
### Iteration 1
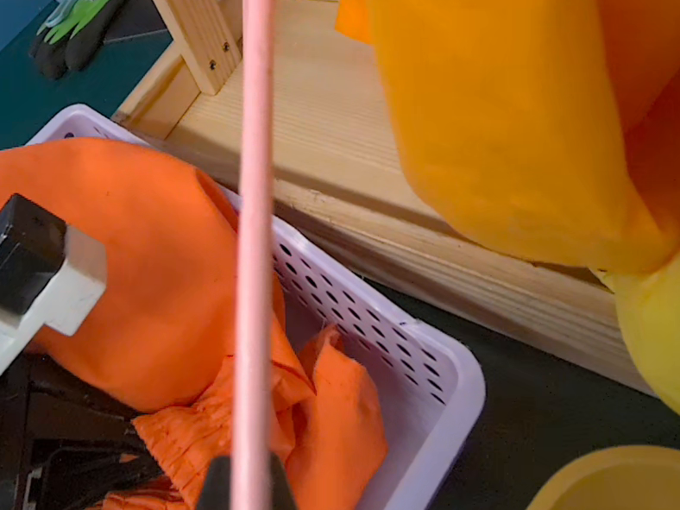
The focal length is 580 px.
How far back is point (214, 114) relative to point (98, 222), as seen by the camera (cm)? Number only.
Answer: 20.2
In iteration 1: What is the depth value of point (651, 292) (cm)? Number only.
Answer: 16.4
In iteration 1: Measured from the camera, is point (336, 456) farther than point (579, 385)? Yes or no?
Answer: no

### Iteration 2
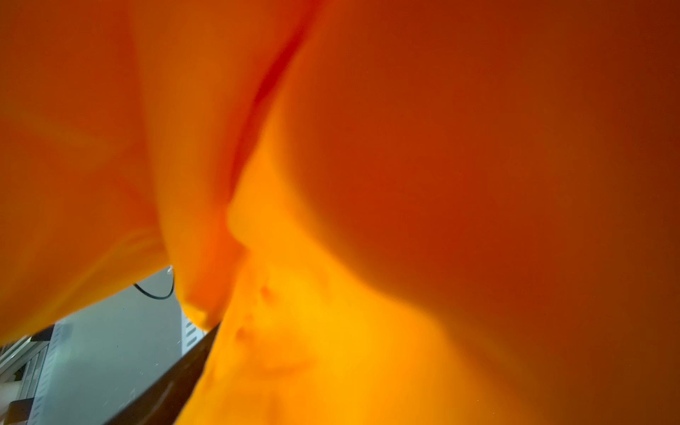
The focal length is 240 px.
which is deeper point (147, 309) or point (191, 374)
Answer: point (147, 309)
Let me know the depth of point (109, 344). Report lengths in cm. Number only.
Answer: 38.2
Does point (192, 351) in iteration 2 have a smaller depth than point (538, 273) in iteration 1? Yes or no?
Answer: yes
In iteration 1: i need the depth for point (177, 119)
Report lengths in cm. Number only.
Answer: 48.9
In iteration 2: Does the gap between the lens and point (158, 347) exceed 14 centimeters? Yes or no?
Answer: yes
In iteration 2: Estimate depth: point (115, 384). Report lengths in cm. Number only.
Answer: 34.1
